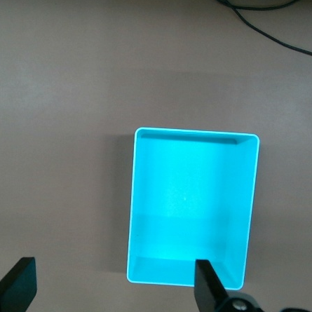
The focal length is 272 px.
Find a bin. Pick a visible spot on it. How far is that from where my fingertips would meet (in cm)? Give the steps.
Where the fingertips would meet: at (117, 264), depth ≈ 16.4 cm
Bin: at (193, 207), depth ≈ 63.7 cm
Forward = object depth − fingertip depth = 63.7 − 16.4 = 47.3 cm
Right of the fingertips ≈ 14.8 cm
Down from the fingertips ≈ 3.9 cm
Total distance = √(forward² + right² + down²) = √(47.3² + 14.8² + 3.9²) = 49.7 cm
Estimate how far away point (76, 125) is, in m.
0.628
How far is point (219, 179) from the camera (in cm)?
62.8
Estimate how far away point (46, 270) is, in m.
0.666
